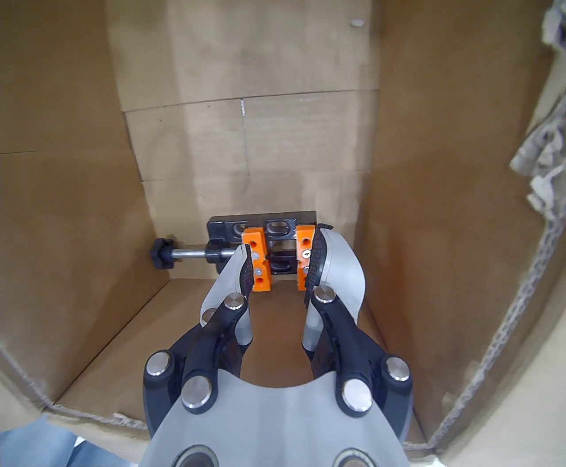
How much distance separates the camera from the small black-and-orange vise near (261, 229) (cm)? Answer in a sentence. The small black-and-orange vise near (261, 229) sits about 17.9 centimeters away.
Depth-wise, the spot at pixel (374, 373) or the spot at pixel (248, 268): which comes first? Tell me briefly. Closer: the spot at pixel (374, 373)
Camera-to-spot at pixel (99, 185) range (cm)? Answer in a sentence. The spot at pixel (99, 185) sits about 16.7 centimeters away.
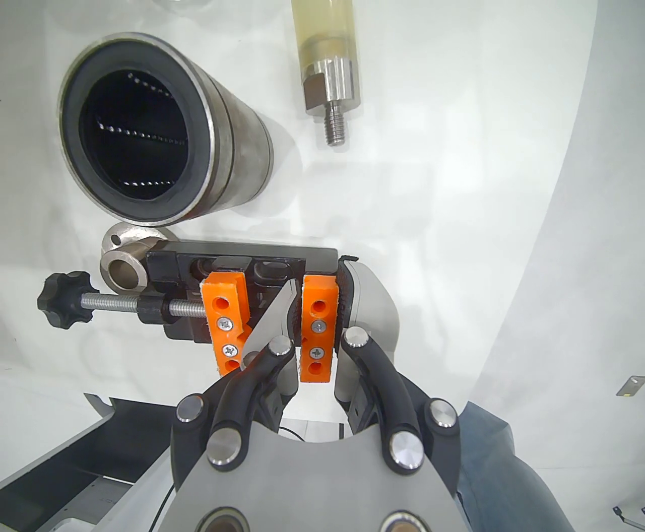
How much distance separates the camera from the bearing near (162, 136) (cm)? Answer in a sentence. The bearing near (162, 136) sits about 9.9 centimeters away.
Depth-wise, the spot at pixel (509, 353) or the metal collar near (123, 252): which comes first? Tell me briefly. Closer: the metal collar near (123, 252)
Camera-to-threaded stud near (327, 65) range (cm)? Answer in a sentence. The threaded stud near (327, 65) sits about 9.4 centimeters away.
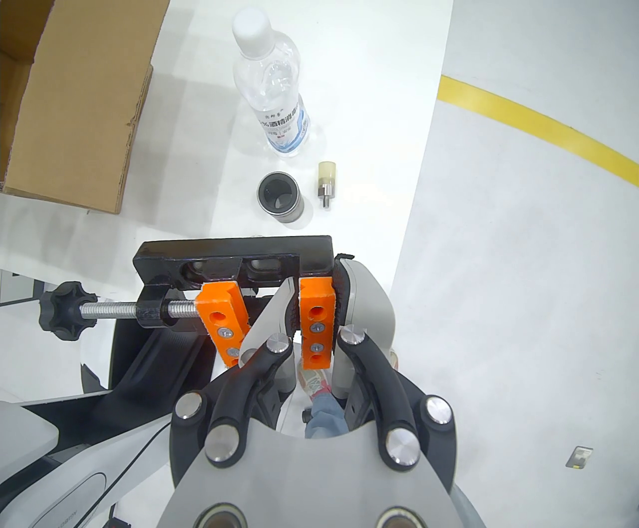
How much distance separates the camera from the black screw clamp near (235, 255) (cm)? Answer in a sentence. The black screw clamp near (235, 255) sits about 11.9 centimeters away.
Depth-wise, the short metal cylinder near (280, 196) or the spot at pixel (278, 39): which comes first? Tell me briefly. Closer: the spot at pixel (278, 39)
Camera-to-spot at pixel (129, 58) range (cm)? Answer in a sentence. The spot at pixel (129, 58) sits about 21.6 centimeters away.
